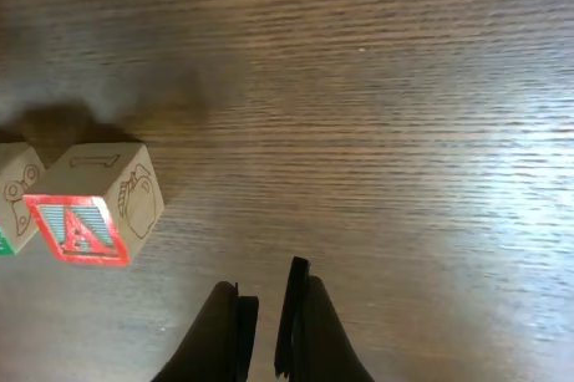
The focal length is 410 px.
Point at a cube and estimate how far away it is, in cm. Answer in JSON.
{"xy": [94, 202], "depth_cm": 12.1}
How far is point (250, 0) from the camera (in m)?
0.109
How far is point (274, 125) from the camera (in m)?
0.128
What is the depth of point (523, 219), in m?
0.127
